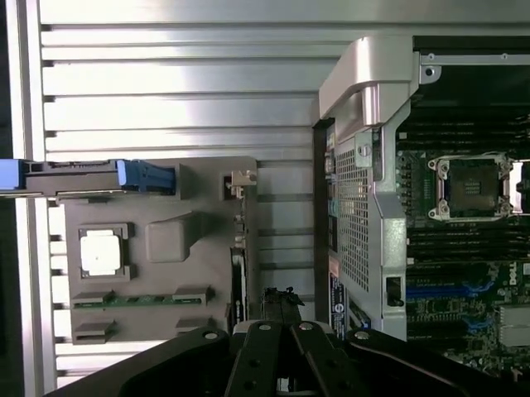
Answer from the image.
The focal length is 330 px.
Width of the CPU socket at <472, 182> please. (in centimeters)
8 cm
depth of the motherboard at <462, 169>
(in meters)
0.36 m
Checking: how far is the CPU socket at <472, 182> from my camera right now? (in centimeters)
37 cm
